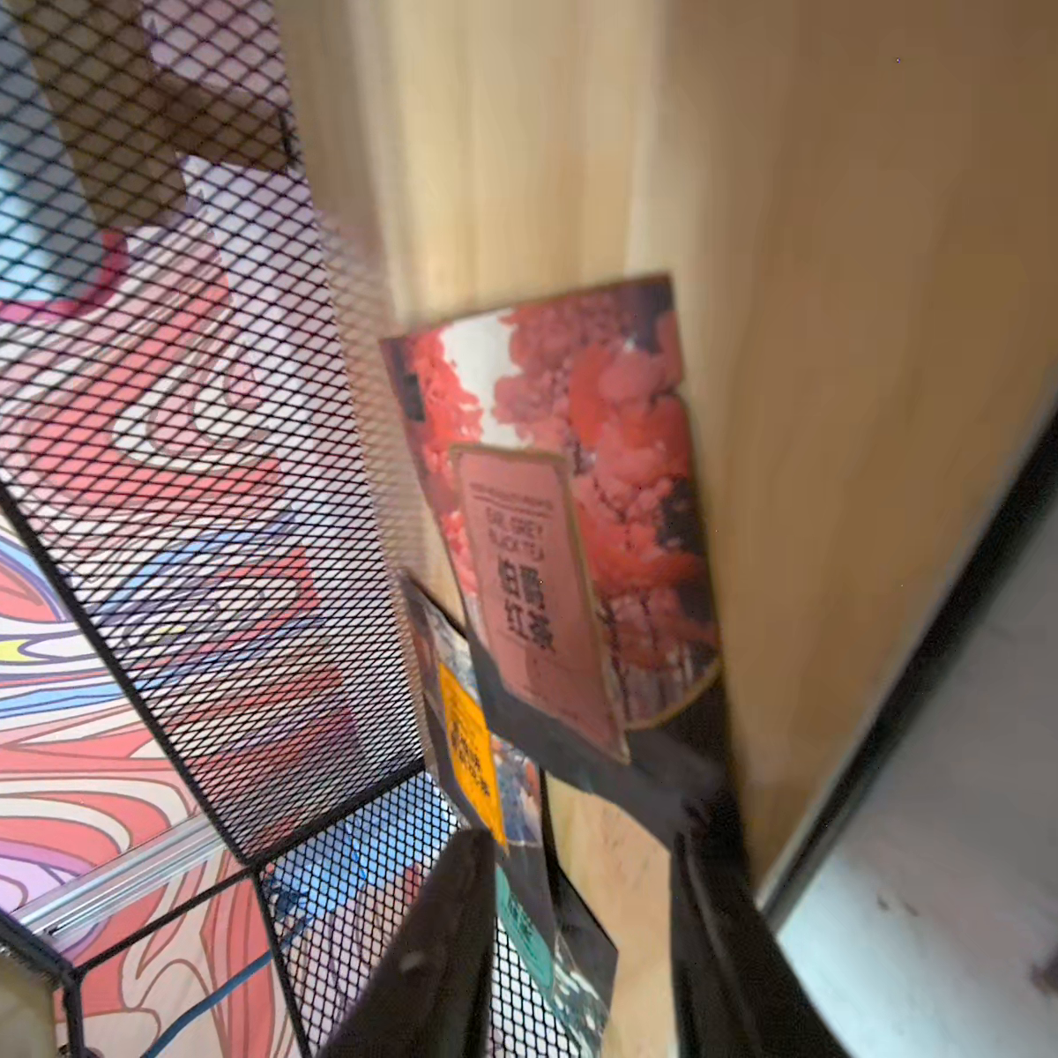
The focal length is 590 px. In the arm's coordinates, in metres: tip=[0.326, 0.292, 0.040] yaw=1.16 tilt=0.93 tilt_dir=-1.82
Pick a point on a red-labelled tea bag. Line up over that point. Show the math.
Red-labelled tea bag: pixel (555, 532)
Going straight down, the gripper lands at: (681, 803)
Gap right in the image ≈ -0.031 m
Gap up in the image ≈ 0.038 m
Image right, in the arm's axes = (cos(yaw), sin(yaw)) = (cos(1.16), sin(1.16)) = (0.399, 0.917)
Image up, in the arm's axes = (-sin(yaw), cos(yaw)) = (-0.917, 0.399)
Move = gap right · image right + gap up · image up = -0.031 · (0.399, 0.917) + 0.038 · (-0.917, 0.399) = (-0.047, -0.013) m
Target = tip + move = (0.326, 0.292) + (-0.047, -0.013) = (0.279, 0.279) m
Distance to move = √((-0.047)² + (-0.013)²) = 0.049 m
Lined up already (within 0.02 m)? 0.049 ≥ 0.02, so no
